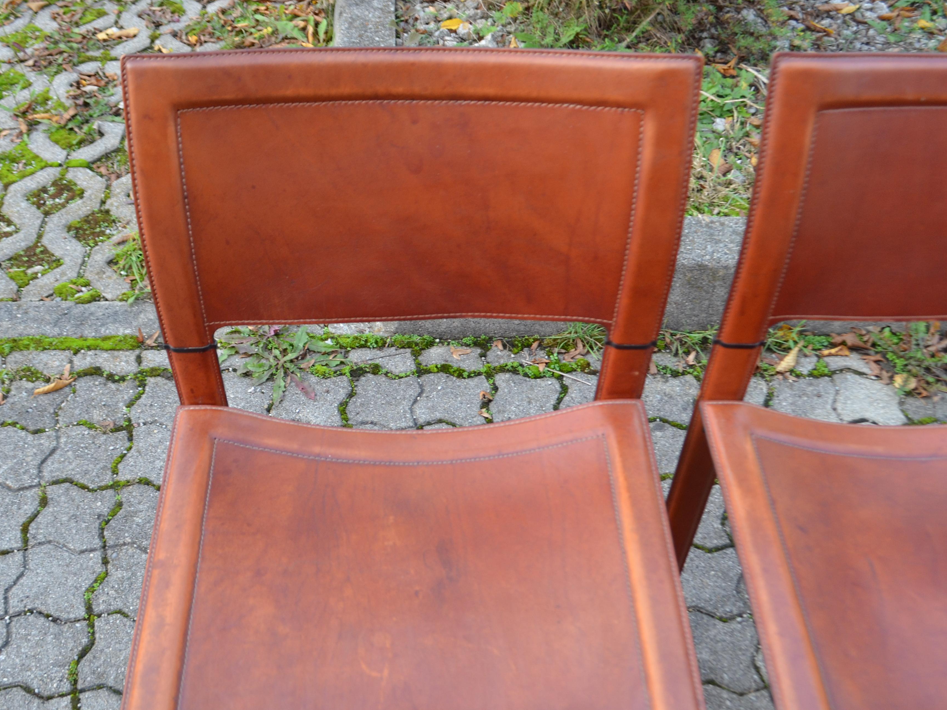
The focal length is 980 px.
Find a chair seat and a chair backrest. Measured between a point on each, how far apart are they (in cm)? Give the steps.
Chair seat: at (411, 630), depth ~ 74.6 cm
Chair backrest: at (408, 191), depth ~ 79.8 cm
Gap across the image ~ 34.8 cm
Depth gap = 79.8 - 74.6 = 5.2 cm
Straight-line distance = sqrt(gap across the image**2 + depth gap**2) = sqrt(34.8**2 + 5.2**2) = 35.2 cm
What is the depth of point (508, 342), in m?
1.50
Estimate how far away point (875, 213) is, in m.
0.77
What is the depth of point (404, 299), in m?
0.85
